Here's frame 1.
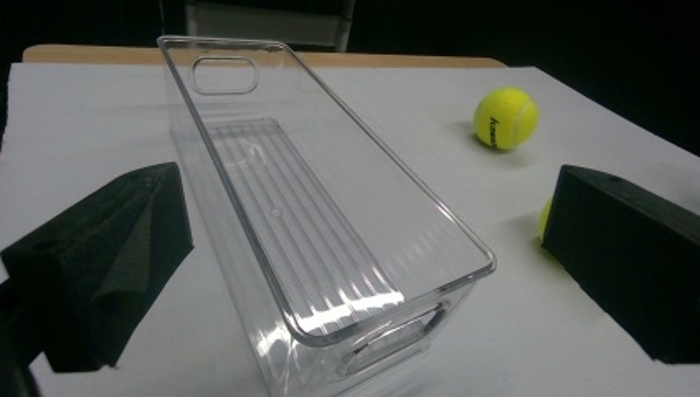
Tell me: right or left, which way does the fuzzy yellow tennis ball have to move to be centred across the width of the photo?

Left

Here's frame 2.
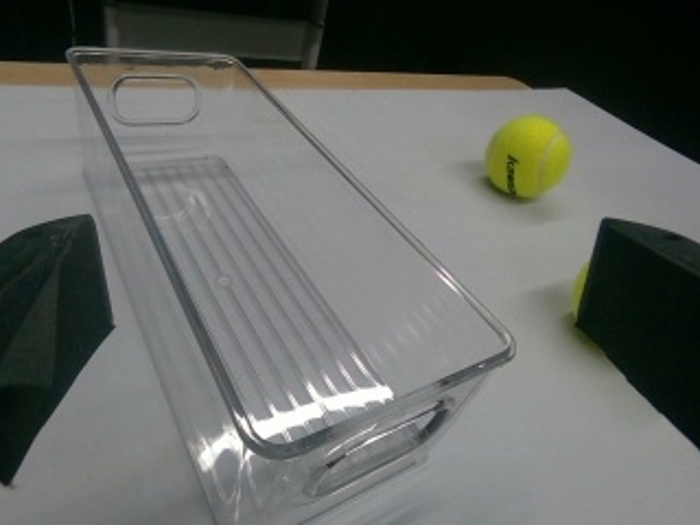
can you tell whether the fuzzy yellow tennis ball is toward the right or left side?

Right

